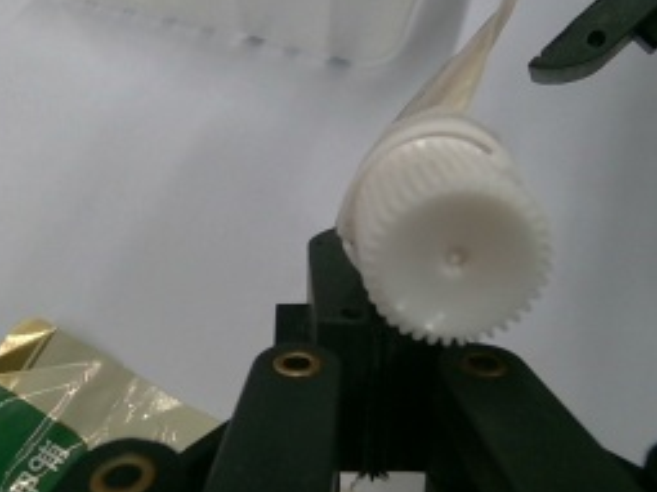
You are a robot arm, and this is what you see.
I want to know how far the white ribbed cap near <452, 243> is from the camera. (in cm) about 7.3 centimetres
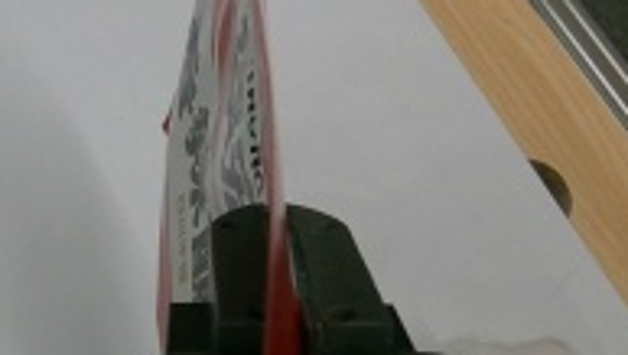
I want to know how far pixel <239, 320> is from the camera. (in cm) about 8.2 centimetres
